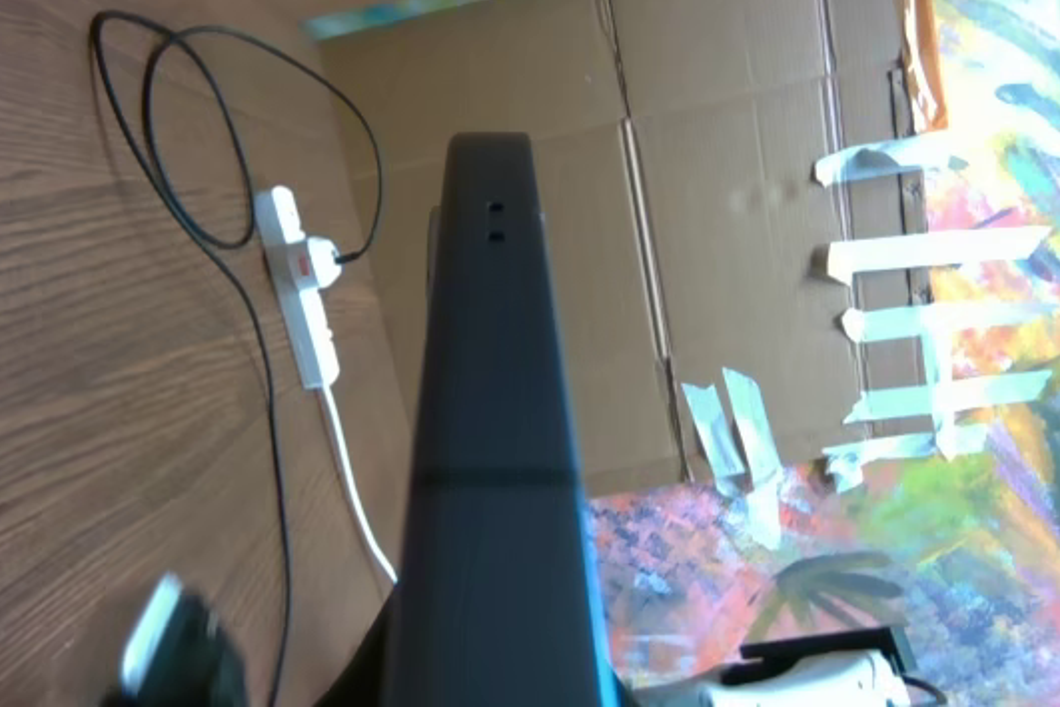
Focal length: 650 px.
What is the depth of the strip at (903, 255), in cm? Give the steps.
Actual size ≈ 33.3 cm
Edges: (826, 264), (1040, 240)
Size in the image = √((1040 - 826)² + (264 - 240)²) = 215 px
Distance = focal length · actual size / size in the image = 650 · 33.3 / 215 = 100.7 cm
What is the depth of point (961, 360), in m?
1.037
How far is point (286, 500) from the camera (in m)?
0.580
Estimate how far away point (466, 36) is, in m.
0.970
